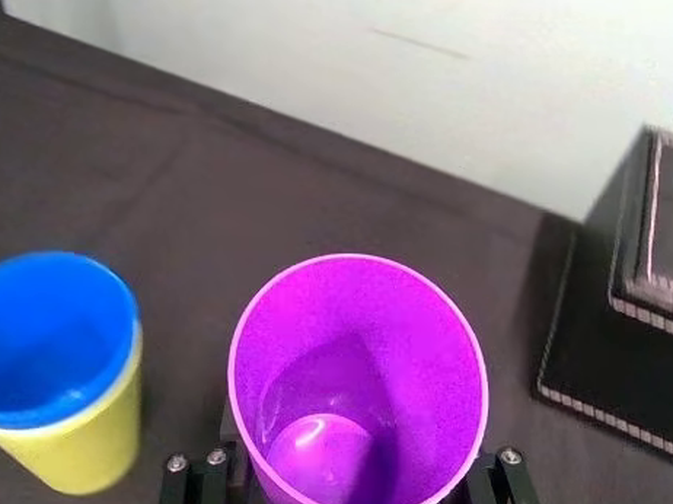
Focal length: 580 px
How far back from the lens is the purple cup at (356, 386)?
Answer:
19.0 centimeters
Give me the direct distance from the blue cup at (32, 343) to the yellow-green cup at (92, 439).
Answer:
5.6 centimeters
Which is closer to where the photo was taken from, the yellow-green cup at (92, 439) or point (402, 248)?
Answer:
the yellow-green cup at (92, 439)
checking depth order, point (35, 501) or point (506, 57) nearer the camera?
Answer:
point (35, 501)
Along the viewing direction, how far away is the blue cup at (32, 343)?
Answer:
22.6 centimeters
